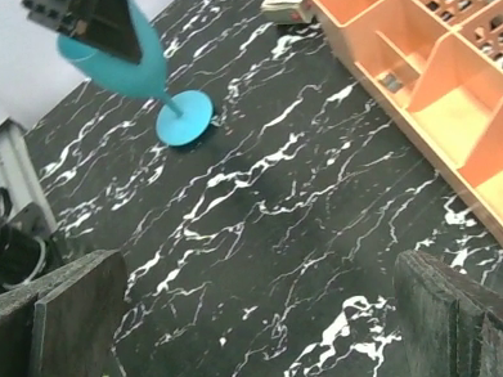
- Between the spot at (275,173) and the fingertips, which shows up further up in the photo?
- The spot at (275,173) is further up in the photo.
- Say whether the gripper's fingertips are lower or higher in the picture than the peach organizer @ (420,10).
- The gripper's fingertips are lower in the picture.
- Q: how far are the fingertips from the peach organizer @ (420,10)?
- My estimate: 35.2 cm.
